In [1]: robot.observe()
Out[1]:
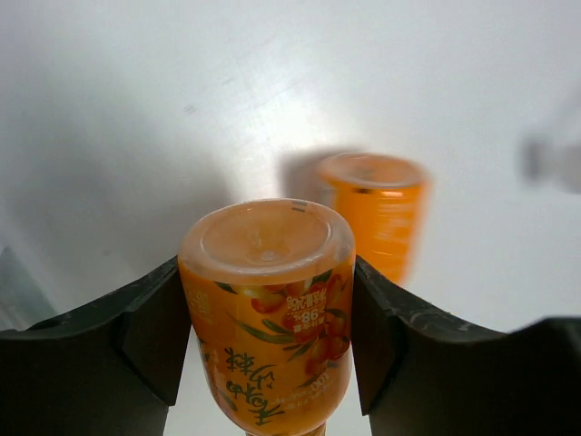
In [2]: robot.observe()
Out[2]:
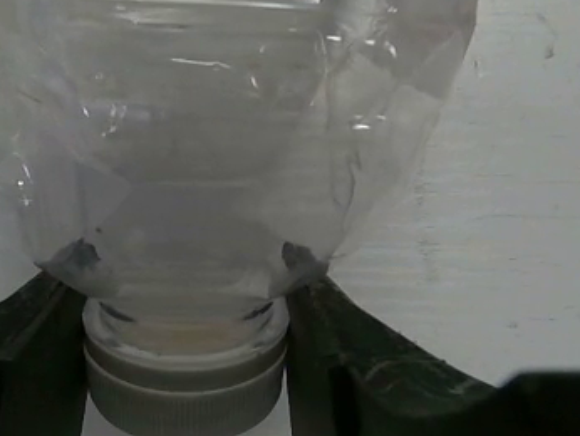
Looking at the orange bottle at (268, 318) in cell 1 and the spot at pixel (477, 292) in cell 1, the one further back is the spot at pixel (477, 292) in cell 1.
